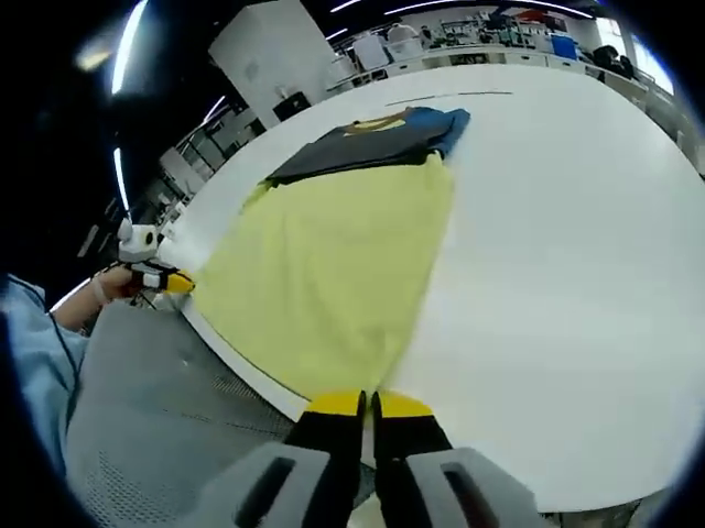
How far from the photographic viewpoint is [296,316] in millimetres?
169

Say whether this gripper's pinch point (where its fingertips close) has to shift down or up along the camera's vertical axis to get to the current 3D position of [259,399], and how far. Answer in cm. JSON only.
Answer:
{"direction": "down", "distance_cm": 3.0}

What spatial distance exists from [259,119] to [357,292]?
3.527 metres

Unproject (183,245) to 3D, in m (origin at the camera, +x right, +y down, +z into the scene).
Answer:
(-0.546, -0.110, 0.530)

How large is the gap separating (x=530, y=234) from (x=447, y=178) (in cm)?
9.0

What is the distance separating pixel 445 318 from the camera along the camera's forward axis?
4.78 inches

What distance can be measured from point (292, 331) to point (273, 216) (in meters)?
0.193

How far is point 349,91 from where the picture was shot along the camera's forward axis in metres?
0.856

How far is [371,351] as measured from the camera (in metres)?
0.128

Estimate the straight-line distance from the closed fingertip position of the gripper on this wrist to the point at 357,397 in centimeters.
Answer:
3.3

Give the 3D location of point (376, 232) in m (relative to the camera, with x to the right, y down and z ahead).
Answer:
(0.008, -0.040, 0.182)

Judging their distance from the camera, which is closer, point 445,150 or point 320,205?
point 445,150

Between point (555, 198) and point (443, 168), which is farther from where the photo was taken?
point (443, 168)

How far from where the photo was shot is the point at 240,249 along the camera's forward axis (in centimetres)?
28.5

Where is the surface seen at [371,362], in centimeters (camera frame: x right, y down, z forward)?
(0.3, 4.5, 12.5)

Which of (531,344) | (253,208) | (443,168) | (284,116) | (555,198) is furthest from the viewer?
(284,116)

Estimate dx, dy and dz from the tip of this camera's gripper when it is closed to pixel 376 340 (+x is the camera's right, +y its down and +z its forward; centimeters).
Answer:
(-0.6, -2.2, 0.3)

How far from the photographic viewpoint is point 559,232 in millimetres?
113

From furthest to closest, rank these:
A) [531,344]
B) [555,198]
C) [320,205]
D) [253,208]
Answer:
[253,208] > [320,205] > [555,198] > [531,344]

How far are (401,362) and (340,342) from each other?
0.041m

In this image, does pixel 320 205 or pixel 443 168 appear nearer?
pixel 443 168

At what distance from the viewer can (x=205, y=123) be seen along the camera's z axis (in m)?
3.383

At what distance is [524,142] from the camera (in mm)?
174

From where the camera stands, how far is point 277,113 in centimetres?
207.9

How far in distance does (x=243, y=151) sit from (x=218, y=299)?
1411mm

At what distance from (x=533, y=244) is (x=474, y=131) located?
7.63 inches

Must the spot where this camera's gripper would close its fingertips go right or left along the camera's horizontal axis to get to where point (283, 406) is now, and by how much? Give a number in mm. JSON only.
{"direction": "left", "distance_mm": 66}
